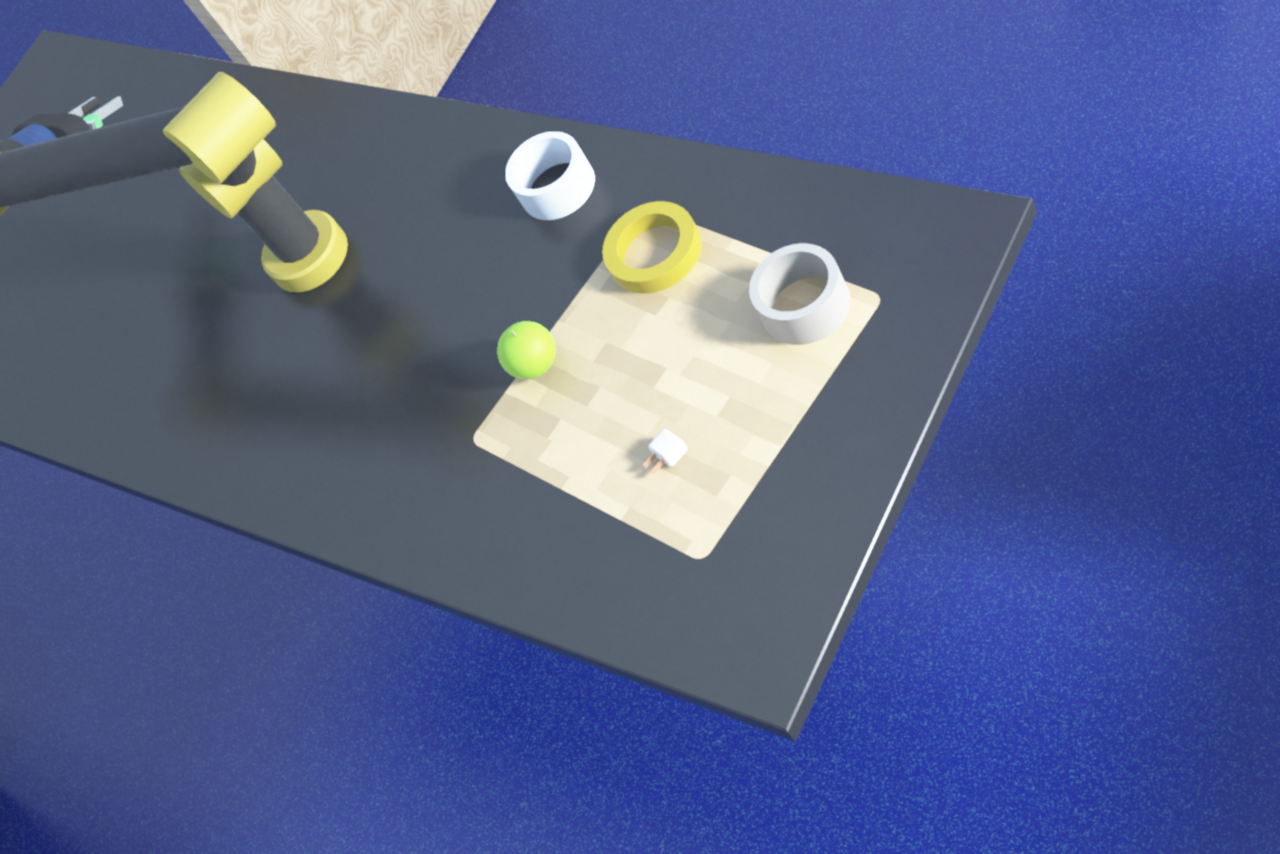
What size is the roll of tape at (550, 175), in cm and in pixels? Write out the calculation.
True size ≈ 9.2 cm
Opposite edges: (517, 197), (583, 154)
Size in the image = sqrt((583 - 517)^2 + (197 - 154)^2) = 79 px
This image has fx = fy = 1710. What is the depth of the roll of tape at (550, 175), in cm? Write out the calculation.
Depth = focal length * true size / size in the image = 1710 * 9.2 / 79 = 199.1 cm
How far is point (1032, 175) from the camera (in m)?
2.789
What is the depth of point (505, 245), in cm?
202.7
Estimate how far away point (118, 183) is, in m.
2.354
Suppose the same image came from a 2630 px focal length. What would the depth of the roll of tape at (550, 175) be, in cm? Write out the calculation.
Depth = focal length * true size / size in the image = 2630 * 9.2 / 79 = 306.3 cm
